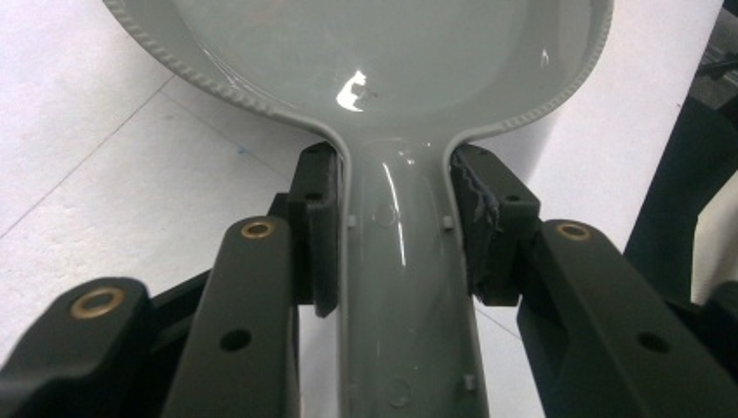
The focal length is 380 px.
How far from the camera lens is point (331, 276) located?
86 millimetres

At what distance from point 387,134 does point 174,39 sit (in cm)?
6.8

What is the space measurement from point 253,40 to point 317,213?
0.288 ft

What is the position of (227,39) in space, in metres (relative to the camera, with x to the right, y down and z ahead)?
(-0.049, -0.059, 0.132)

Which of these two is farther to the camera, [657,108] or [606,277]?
[657,108]

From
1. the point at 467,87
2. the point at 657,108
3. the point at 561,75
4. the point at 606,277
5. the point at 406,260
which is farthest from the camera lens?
the point at 657,108

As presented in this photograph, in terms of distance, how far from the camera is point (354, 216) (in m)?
0.098

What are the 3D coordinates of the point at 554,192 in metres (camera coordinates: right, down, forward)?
(0.081, -0.007, 0.162)

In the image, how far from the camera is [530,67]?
140 mm

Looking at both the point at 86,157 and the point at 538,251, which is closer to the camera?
the point at 538,251

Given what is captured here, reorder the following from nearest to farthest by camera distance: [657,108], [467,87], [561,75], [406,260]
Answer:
[406,260] < [561,75] < [467,87] < [657,108]

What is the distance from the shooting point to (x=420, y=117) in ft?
0.440

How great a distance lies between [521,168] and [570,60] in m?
0.048

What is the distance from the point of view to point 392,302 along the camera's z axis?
0.289ft

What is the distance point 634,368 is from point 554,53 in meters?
0.121

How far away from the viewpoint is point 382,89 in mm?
140

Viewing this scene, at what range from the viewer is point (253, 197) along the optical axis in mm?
143

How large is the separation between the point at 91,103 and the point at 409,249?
13.7 cm

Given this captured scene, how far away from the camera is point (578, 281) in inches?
2.52

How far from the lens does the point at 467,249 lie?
93 mm

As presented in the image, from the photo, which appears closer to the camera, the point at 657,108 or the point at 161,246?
the point at 161,246

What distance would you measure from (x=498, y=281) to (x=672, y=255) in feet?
0.798

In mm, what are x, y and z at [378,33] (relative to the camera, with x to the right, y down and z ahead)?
(4, -68, 147)
